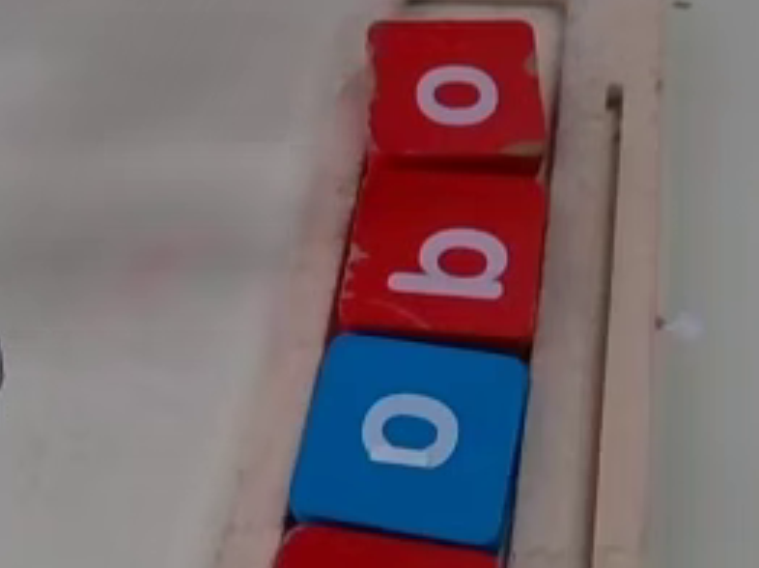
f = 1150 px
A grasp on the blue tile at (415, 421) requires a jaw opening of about 3 cm.
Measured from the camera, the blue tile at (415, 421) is 17 cm away.
